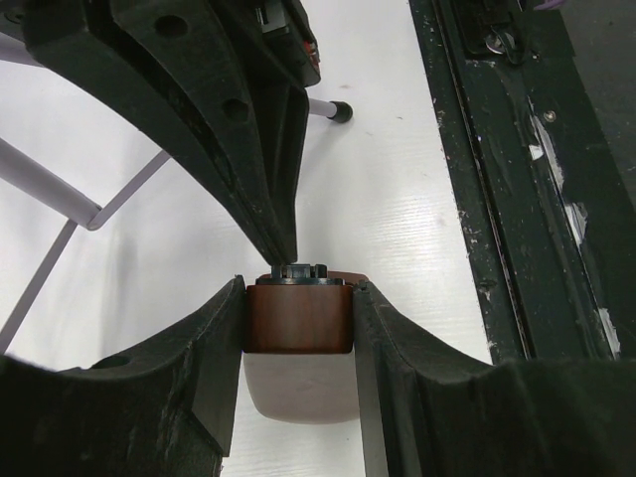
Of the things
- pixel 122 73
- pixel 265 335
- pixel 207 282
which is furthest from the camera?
pixel 207 282

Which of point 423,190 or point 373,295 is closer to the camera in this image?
point 373,295

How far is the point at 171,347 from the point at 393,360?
0.047m

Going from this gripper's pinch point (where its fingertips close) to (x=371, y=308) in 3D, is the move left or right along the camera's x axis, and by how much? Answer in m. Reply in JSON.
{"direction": "right", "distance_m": 0.021}

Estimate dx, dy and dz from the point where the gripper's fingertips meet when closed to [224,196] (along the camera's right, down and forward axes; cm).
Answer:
(-3.1, -3.7, 0.2)

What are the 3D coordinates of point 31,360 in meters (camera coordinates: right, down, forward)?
(-0.244, 0.099, 0.324)

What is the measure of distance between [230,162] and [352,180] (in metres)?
0.239

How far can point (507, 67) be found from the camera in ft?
1.336

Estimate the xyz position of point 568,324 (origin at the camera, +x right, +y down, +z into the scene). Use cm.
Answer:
(21.0, 6.9, 32.5)

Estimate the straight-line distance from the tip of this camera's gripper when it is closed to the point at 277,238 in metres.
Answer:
0.031

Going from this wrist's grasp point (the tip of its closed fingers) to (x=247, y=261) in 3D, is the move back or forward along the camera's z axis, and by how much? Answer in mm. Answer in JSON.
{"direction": "forward", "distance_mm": 198}

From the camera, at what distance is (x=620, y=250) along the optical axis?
34.1 centimetres

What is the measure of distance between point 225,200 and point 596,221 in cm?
35.0

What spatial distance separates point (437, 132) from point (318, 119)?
119mm

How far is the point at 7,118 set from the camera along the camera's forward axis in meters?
0.401

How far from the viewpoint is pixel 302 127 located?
0.183 metres

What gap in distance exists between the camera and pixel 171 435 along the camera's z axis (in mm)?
70

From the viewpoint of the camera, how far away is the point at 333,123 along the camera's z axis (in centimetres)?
39.0

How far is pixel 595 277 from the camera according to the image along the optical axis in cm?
33.4

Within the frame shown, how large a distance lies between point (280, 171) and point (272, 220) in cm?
2.7

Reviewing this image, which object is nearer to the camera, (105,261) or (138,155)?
(105,261)

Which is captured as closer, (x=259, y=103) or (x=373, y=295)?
(x=373, y=295)

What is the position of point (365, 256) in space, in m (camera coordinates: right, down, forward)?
(0.040, 0.012, 0.347)

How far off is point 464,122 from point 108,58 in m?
0.364

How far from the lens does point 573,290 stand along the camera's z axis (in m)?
0.334

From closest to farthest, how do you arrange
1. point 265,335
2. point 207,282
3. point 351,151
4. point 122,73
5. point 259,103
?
1. point 122,73
2. point 265,335
3. point 259,103
4. point 207,282
5. point 351,151

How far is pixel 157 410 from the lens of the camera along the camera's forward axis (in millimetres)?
64
